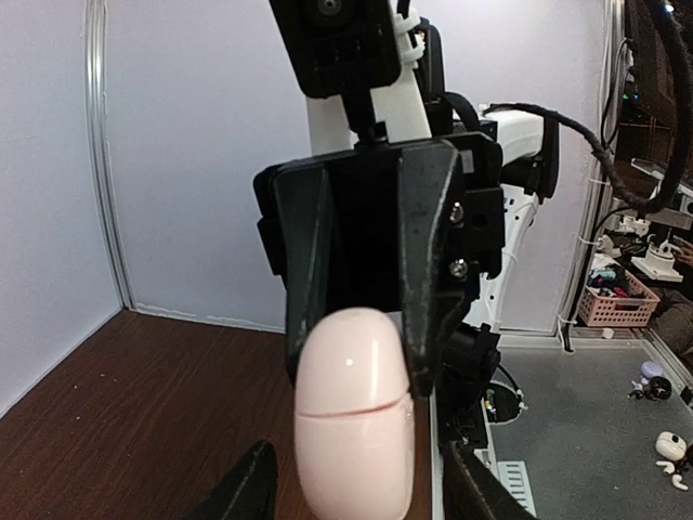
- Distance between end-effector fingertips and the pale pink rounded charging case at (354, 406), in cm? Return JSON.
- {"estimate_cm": 4.9}
